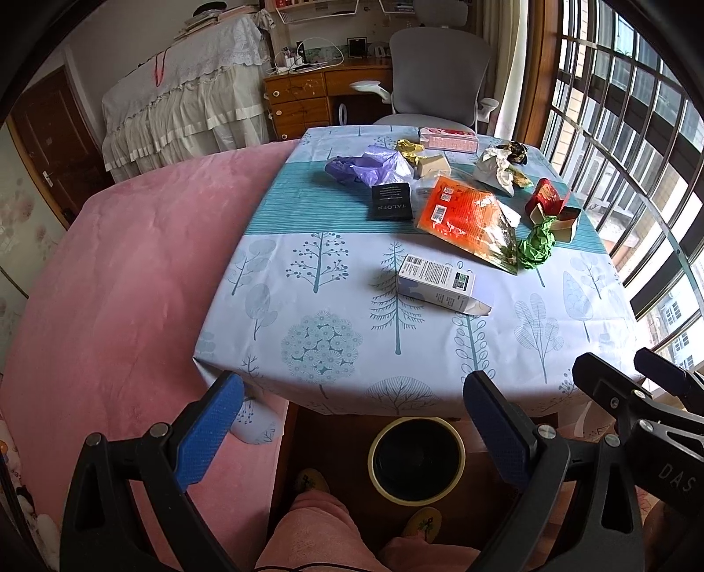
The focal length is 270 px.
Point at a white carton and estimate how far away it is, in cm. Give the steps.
Pixel: (438, 284)
Edge pixels: (439, 305), (452, 265)
Size in pixels = √((452 − 439)² + (305 − 265)²) = 42 px
True size ≈ 4.8 cm
Distance = focal length × true size / size in pixels = 270 × 4.8 / 42 = 30.9 cm
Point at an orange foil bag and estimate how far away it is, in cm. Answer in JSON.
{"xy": [467, 218], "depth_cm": 33.7}
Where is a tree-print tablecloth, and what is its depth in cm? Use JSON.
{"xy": [330, 308], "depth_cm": 32.0}
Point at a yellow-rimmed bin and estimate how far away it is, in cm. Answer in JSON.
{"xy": [416, 460], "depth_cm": 70.2}
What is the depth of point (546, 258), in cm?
30.1
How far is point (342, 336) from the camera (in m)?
0.299
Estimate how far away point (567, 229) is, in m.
0.315
